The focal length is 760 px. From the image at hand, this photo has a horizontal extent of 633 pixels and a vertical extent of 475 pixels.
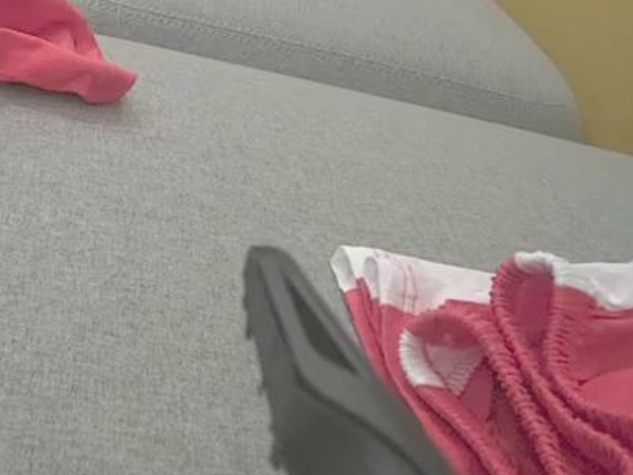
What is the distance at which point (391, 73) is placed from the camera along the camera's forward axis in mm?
704

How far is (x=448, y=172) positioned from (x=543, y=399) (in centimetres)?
19.3

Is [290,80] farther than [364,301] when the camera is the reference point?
Yes

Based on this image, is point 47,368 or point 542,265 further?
point 542,265

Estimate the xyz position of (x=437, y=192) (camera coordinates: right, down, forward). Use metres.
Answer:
(0.056, -0.022, 0.405)

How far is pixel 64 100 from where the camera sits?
34.7cm

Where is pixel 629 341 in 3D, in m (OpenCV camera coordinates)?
(0.098, 0.034, 0.286)

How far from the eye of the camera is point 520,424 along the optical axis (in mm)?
251

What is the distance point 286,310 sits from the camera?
9.3cm

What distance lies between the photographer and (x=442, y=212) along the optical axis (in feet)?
1.270

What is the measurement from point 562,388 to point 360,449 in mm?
197

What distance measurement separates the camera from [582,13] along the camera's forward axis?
886 millimetres

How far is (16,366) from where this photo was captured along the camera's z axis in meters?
0.219

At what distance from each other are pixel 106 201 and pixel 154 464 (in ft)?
0.389

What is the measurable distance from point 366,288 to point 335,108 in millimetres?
189

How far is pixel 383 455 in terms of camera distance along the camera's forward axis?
7.7cm

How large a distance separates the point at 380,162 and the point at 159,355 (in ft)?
0.651

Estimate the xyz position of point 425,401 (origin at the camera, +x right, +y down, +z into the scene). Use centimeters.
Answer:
(3.2, 5.1, 25.6)

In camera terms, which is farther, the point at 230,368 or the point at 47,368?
the point at 230,368

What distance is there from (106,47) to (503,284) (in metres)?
0.276

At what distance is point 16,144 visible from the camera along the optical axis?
11.99 inches

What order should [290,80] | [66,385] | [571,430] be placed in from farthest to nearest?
[290,80] → [571,430] → [66,385]

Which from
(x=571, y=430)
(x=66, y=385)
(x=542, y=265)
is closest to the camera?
(x=66, y=385)
